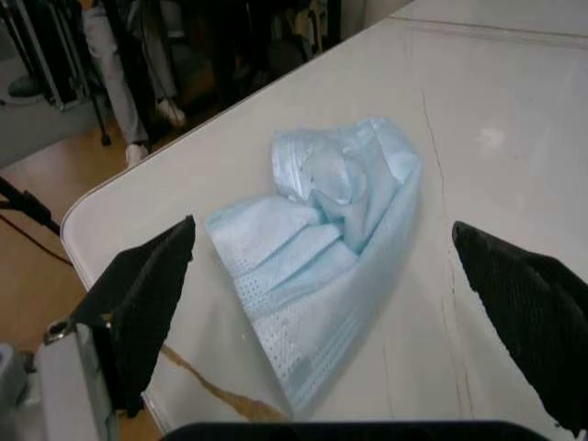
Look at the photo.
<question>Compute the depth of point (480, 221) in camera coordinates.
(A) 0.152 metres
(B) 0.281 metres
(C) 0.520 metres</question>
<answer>A</answer>
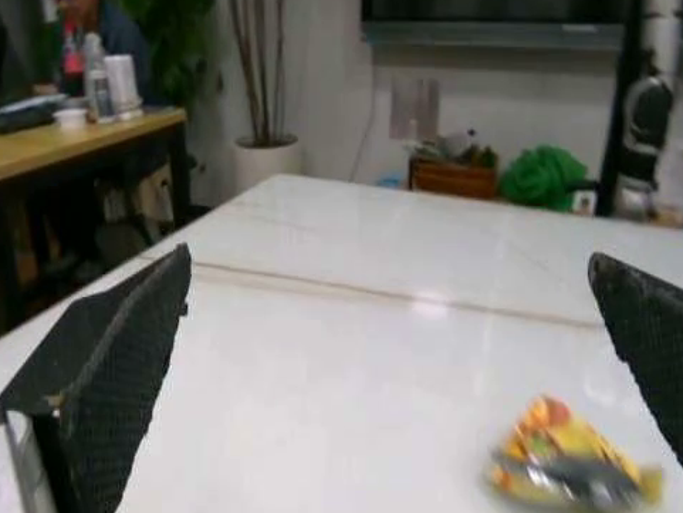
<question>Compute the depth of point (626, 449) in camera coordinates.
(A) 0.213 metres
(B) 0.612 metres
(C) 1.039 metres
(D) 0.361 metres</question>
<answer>D</answer>
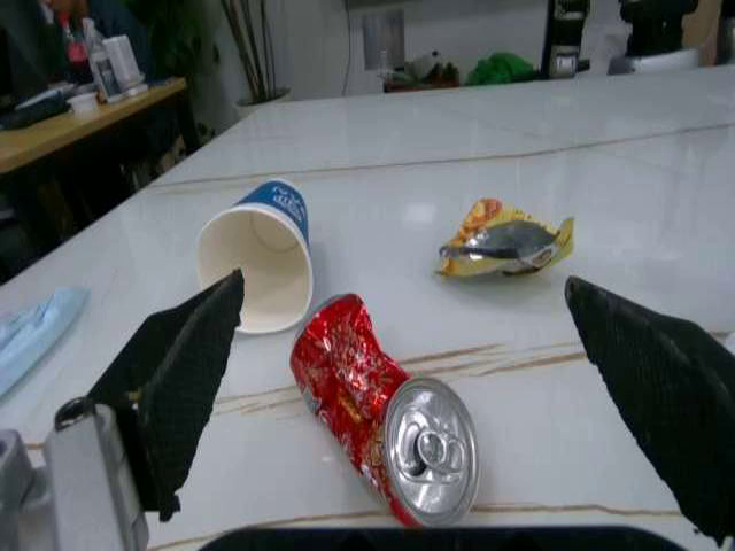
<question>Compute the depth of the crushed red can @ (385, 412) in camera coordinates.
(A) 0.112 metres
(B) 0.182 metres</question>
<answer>B</answer>
